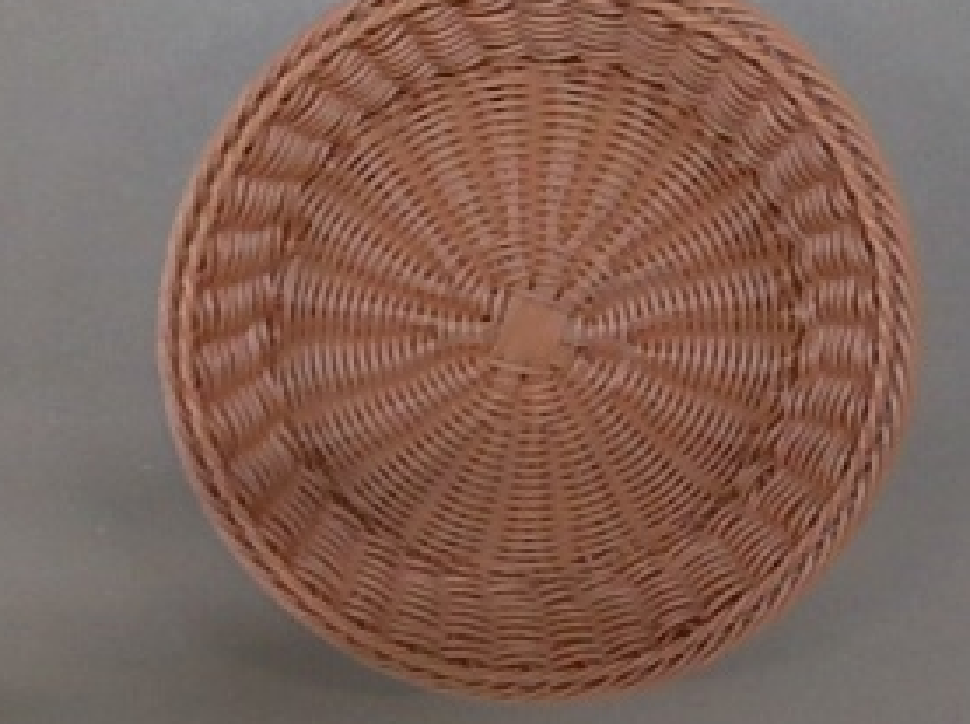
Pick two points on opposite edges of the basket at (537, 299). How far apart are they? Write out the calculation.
Real span ~ 28.8 cm
Opposite edges: (162, 323), (915, 323)
Span in pixels = 915 - 162 = 753 px
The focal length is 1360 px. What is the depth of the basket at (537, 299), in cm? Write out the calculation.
Depth = focal length * real span / span in pixels = 1360 * 28.8 / 753 = 52.0 cm
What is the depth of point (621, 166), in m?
0.55
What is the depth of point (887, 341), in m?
0.52
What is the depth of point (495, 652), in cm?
56.7
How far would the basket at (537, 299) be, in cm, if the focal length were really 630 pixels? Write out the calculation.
Depth = focal length * real span / span in pixels = 630 * 28.8 / 753 = 24.1 cm
